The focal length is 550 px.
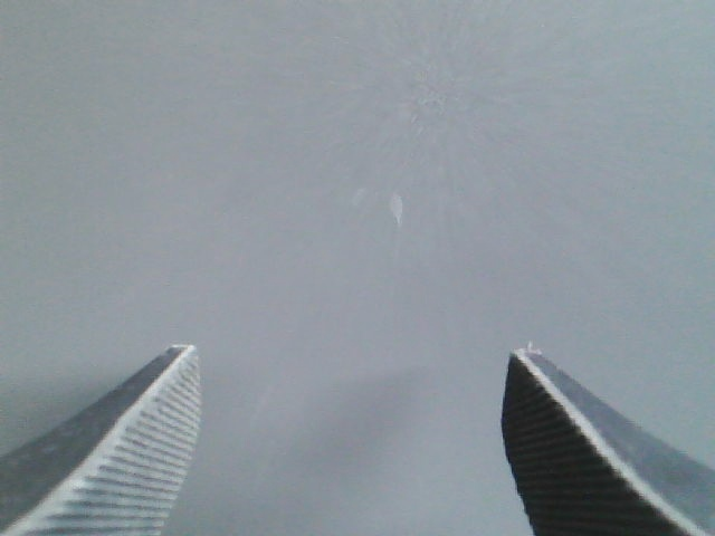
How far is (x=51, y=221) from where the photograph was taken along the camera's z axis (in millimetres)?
181

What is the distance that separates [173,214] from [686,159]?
6.56 inches

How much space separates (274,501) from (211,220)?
3.68 inches

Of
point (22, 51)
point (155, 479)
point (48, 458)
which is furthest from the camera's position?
point (22, 51)

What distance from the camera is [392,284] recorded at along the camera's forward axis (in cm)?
17.9

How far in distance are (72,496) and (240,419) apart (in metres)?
0.116

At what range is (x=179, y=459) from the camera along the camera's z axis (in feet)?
0.354

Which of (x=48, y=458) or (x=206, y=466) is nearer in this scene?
(x=48, y=458)

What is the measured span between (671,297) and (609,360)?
1.12 inches

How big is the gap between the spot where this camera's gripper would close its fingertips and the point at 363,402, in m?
0.063

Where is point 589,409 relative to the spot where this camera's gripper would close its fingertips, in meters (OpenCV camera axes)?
(0.038, -0.004, -0.027)

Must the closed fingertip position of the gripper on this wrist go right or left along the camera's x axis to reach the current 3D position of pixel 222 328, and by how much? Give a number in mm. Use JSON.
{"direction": "left", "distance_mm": 44}

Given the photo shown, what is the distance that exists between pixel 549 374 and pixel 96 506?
78 millimetres

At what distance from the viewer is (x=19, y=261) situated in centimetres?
18.2

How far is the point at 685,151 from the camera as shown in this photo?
0.180 metres

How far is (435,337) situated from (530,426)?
0.244 ft

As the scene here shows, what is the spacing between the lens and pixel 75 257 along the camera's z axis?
0.596ft

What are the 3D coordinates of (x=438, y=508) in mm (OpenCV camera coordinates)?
(26, 83, 179)

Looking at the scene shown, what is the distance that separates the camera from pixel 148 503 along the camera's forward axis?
94mm

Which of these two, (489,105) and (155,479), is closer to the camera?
(155,479)

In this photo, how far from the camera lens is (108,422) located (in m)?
0.084

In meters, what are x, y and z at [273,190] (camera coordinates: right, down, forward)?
(-0.027, -0.020, 0.180)

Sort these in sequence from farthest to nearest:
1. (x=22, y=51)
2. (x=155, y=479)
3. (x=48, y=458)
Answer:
1. (x=22, y=51)
2. (x=155, y=479)
3. (x=48, y=458)

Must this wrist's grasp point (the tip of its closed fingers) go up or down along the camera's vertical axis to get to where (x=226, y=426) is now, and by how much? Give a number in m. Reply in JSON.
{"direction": "down", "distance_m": 0.027}

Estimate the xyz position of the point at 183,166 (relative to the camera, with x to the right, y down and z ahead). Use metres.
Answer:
(-0.056, -0.027, 0.181)

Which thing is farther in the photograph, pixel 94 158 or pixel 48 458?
pixel 94 158

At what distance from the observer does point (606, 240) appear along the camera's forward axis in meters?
0.180
